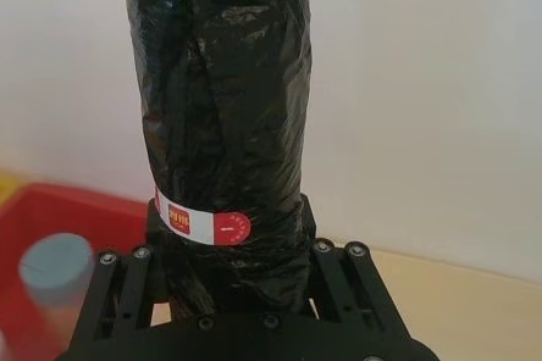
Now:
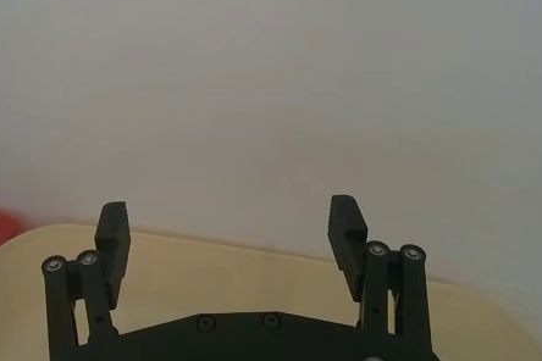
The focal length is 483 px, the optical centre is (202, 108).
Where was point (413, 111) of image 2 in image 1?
out of view
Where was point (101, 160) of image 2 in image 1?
[355, 179]
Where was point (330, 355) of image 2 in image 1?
on the gripper
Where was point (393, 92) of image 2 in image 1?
out of view
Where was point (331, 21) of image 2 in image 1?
out of view
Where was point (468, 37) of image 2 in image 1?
out of view
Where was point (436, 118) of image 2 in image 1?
out of view
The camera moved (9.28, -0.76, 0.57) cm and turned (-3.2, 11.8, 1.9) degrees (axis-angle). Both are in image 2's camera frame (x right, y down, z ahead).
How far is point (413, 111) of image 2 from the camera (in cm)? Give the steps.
In image 1: out of view, so can't triangulate
Depth: about 21.7 cm
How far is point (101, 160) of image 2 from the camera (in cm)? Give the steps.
In image 1: (355, 179)
Lens distortion: small
With the camera's turn undone = (355, 179) rotated by (3.2, -11.8, -1.9) degrees = (252, 146)
Shift in x = 252 - 101 = 151 px
Pixels from centre = 252 - 202 = 50 px
Depth = (focal length * move right - pixels from centre * move ahead) / shift = (483 * 9.28 - 50 * 0.57) / 151 = (4482.24 - 28.5) / 151 = 4453.74 / 151 = 29.5 cm
